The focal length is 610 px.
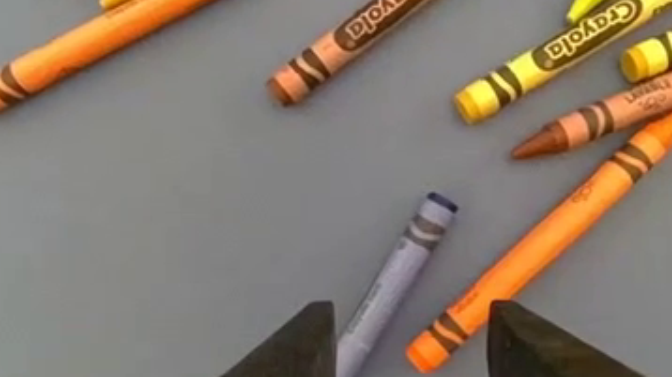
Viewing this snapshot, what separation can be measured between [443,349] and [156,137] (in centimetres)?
9.0

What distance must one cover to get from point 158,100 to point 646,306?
0.134m

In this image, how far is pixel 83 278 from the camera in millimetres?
159

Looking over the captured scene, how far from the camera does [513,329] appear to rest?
0.090 meters

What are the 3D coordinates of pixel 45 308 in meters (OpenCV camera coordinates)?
(-0.075, 0.031, 0.159)

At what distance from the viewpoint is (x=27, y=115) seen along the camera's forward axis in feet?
0.531

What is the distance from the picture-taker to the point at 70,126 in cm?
16.1

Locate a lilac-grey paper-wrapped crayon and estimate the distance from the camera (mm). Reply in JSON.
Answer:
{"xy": [389, 286], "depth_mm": 149}

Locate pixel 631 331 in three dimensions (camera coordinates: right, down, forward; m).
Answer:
(0.074, 0.036, 0.147)

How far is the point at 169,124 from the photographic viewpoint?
0.159m

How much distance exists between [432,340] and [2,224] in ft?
0.376

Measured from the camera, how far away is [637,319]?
0.482 ft

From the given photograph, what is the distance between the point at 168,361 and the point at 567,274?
104 mm

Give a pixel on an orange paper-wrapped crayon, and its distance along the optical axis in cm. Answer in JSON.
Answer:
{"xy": [549, 241], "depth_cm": 14.4}

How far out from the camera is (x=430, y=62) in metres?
0.155

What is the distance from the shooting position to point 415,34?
0.510 feet
